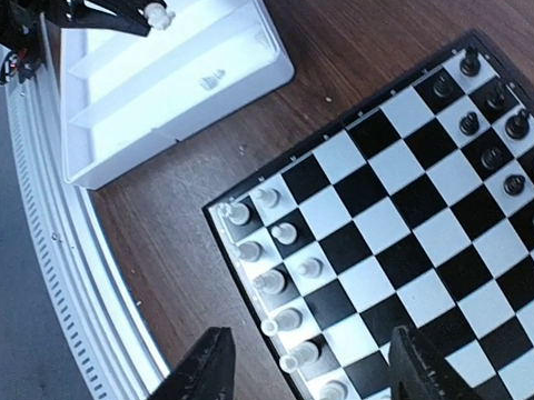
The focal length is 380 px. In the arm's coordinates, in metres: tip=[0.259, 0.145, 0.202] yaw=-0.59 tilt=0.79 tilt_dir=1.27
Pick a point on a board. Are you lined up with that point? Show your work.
Board: at (524, 282)
Where the gripper would land if it went straight down: (381, 298)
Offset right in the image: about 0.105 m
Offset up in the image: about 0.002 m
Image right, in the arm's axes = (cos(yaw), sin(yaw)) = (cos(-0.59), sin(-0.59)) = (0.831, -0.556)
Image up, in the arm's axes = (-sin(yaw), cos(yaw)) = (0.556, 0.831)
Move = offset right * image right + offset up * image up = 0.105 * (0.831, -0.556) + 0.002 * (0.556, 0.831) = (0.088, -0.057) m
Goal = tip + move = (0.259, 0.145) + (0.088, -0.057) = (0.347, 0.088) m
Distance to move = sqrt(0.088^2 + (-0.057)^2) = 0.105 m
Lined up (within 0.02 m)? 0.105 >= 0.02, so no
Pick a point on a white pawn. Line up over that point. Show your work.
White pawn: at (284, 232)
Where the gripper would land if it went straight down: (381, 298)
Offset right in the image: about -0.068 m
Offset up in the image: about 0.052 m
Image right, in the arm's axes = (cos(yaw), sin(yaw)) = (cos(-0.59), sin(-0.59)) = (0.831, -0.556)
Image up, in the arm's axes = (-sin(yaw), cos(yaw)) = (0.556, 0.831)
Move = offset right * image right + offset up * image up = -0.068 * (0.831, -0.556) + 0.052 * (0.556, 0.831) = (-0.028, 0.081) m
Goal = tip + move = (0.259, 0.145) + (-0.028, 0.081) = (0.231, 0.226) m
Distance to move = sqrt((-0.028)^2 + 0.081^2) = 0.086 m
Lined up before moving (within 0.02 m)? 0.086 >= 0.02, so no
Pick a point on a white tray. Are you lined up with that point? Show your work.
White tray: at (138, 93)
Where the gripper would land if it went straight down: (381, 298)
Offset right in the image: about -0.254 m
Offset up in the image: about 0.212 m
Image right, in the arm's axes = (cos(yaw), sin(yaw)) = (cos(-0.59), sin(-0.59)) = (0.831, -0.556)
Image up, in the arm's axes = (-sin(yaw), cos(yaw)) = (0.556, 0.831)
Move = offset right * image right + offset up * image up = -0.254 * (0.831, -0.556) + 0.212 * (0.556, 0.831) = (-0.093, 0.317) m
Goal = tip + move = (0.259, 0.145) + (-0.093, 0.317) = (0.166, 0.462) m
Distance to move = sqrt((-0.093)^2 + 0.317^2) = 0.330 m
Lined up (within 0.02 m)? 0.330 >= 0.02, so no
